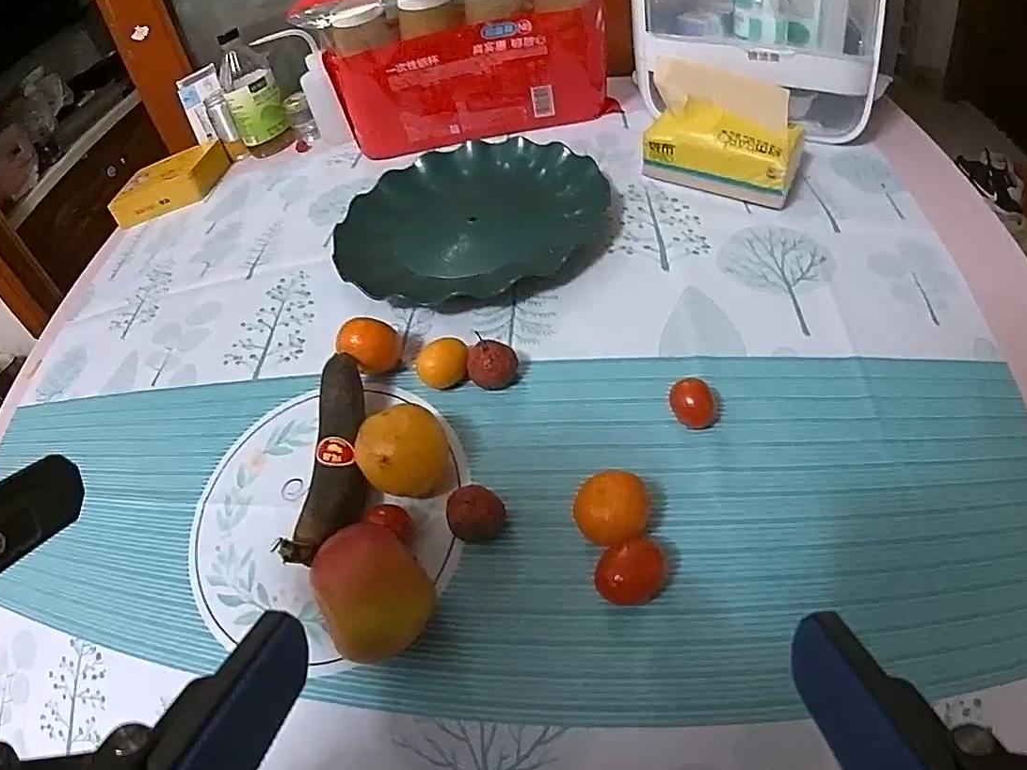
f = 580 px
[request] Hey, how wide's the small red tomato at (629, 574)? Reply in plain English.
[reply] The small red tomato at (629, 574) has a width of 3.4 centimetres.
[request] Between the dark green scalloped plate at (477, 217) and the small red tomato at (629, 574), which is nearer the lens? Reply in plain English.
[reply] Looking at the small red tomato at (629, 574) and the dark green scalloped plate at (477, 217), what sits nearer the lens is the small red tomato.
